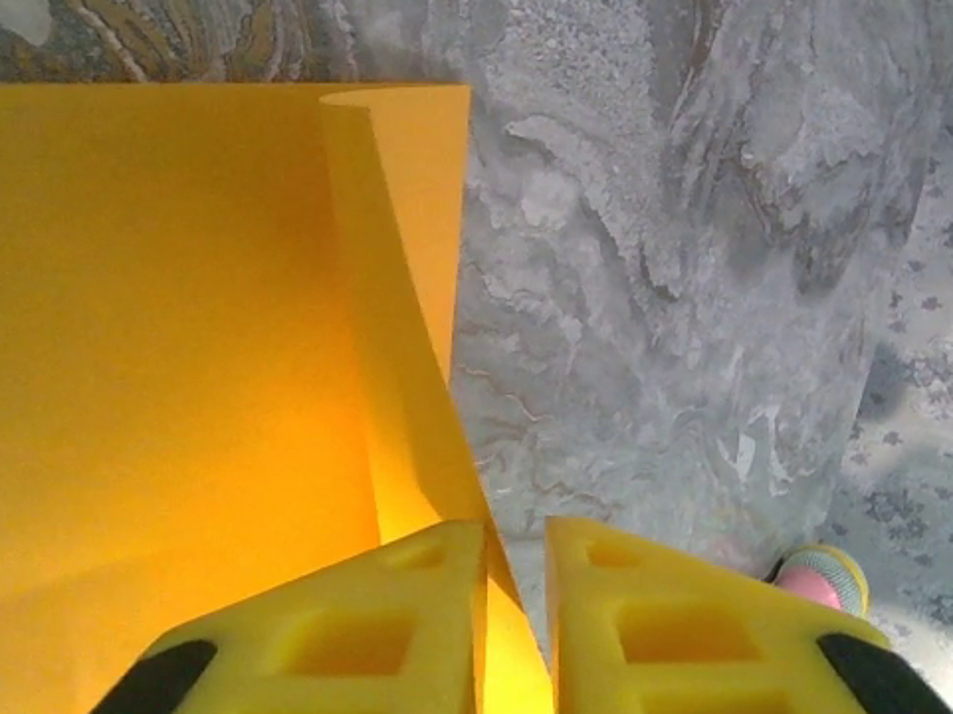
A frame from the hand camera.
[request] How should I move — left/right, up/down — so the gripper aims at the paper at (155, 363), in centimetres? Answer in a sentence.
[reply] The move is 5.5 centimeters to the left and 0.6 centimeters up.
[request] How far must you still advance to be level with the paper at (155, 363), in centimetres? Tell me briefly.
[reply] About 3.2 centimeters along the axis.
